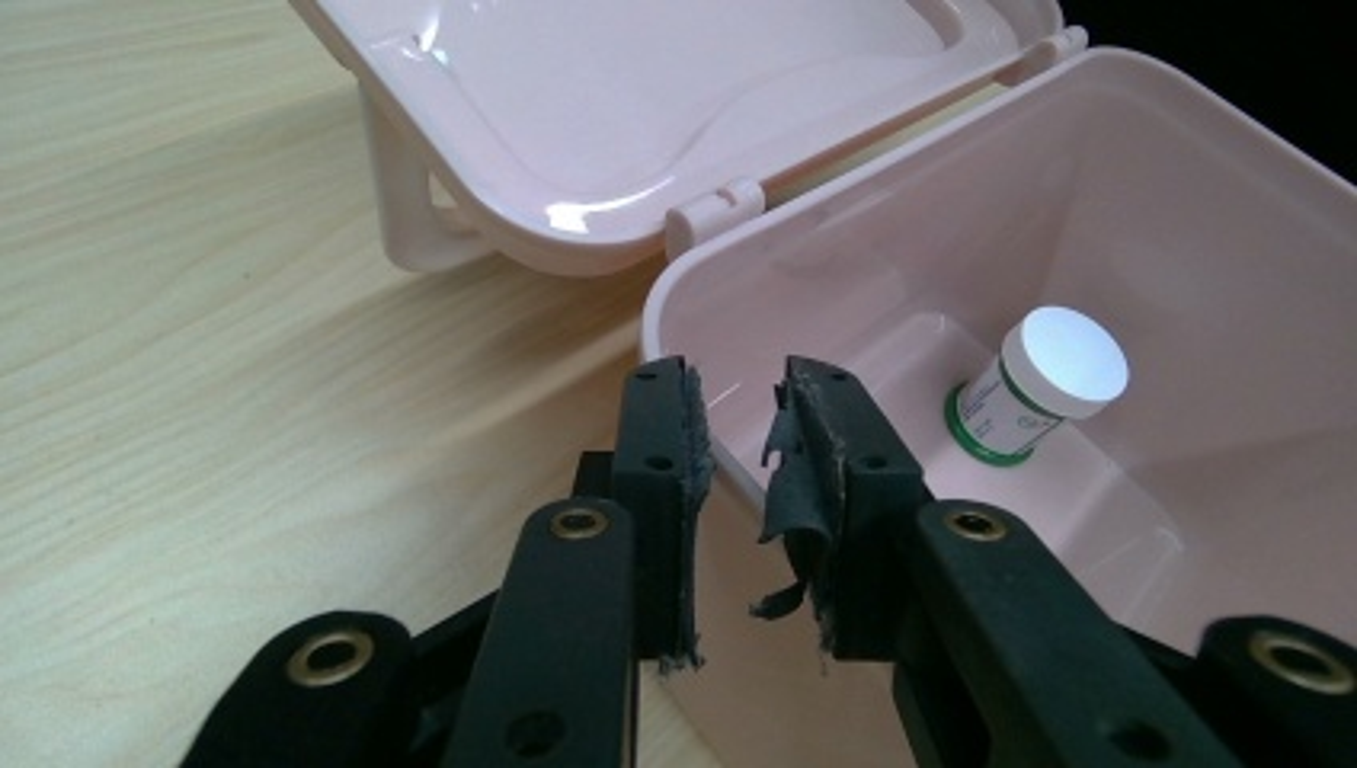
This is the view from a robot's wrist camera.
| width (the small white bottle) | 3.1 cm |
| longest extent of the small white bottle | 6.4 cm |
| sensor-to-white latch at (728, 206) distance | 11.9 cm |
